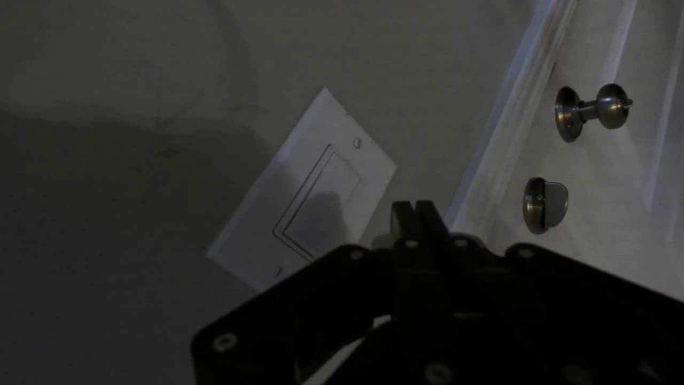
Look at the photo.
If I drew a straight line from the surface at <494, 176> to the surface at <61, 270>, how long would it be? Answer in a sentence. My estimate is 0.320 meters.
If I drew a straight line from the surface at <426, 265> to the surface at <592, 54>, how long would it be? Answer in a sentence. My estimate is 0.580 meters.
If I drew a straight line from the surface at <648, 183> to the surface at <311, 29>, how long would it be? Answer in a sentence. My estimate is 0.730 meters.
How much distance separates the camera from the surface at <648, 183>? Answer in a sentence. It's roughly 0.701 meters from the lens.
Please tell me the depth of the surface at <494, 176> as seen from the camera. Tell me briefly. Roughly 0.353 meters.
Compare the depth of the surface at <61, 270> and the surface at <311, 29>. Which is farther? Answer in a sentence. That would be the surface at <311, 29>.
